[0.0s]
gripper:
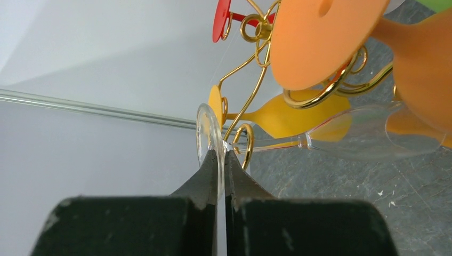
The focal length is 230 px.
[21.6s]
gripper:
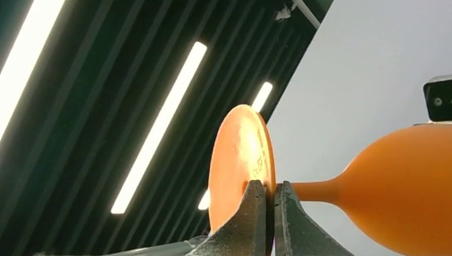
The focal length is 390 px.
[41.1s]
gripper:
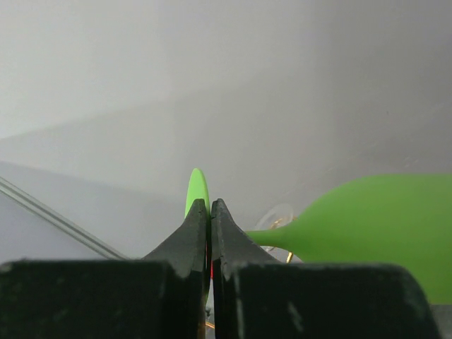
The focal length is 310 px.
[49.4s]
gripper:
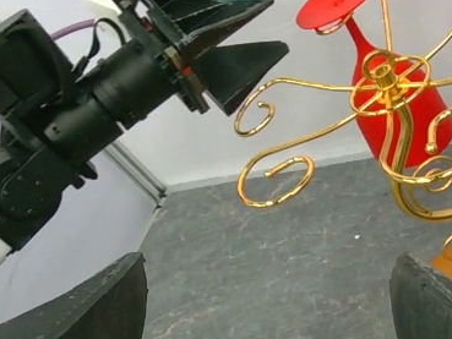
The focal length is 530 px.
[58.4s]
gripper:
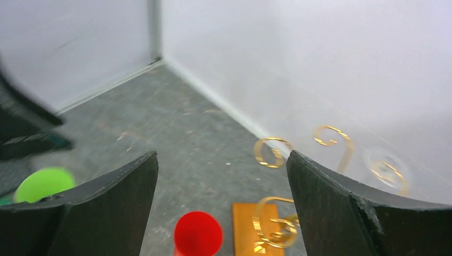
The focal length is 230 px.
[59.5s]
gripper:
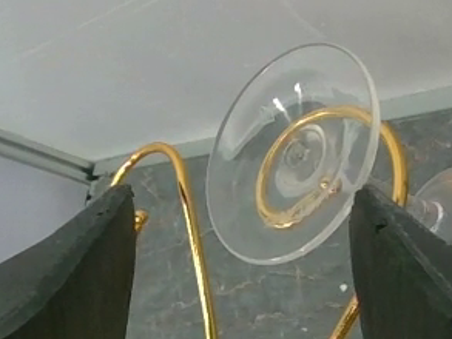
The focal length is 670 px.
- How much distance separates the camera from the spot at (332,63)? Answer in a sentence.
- The estimated depth of the spot at (332,63) from the camera is 19.5 cm.
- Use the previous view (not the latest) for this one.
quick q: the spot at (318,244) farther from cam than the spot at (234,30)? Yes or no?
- no
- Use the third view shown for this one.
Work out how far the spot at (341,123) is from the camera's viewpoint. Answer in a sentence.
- The depth at the spot at (341,123) is 45.2 cm.
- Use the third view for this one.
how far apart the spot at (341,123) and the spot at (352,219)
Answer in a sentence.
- Between the spot at (341,123) and the spot at (352,219), the distance is 32.2 cm.
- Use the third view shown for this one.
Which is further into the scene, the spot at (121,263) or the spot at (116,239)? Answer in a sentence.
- Of the spot at (121,263) and the spot at (116,239), the more distant from the viewpoint is the spot at (116,239).
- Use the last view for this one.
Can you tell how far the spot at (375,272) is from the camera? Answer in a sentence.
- The range from the camera to the spot at (375,272) is 11.9 cm.
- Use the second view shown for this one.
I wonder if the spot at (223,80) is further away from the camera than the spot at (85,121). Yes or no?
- yes
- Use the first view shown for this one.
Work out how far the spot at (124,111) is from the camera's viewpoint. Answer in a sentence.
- The spot at (124,111) appears at a camera distance of 87.1 cm.
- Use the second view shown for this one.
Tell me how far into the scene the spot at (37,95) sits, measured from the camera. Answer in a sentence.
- The camera sees the spot at (37,95) at a depth of 185.4 cm.
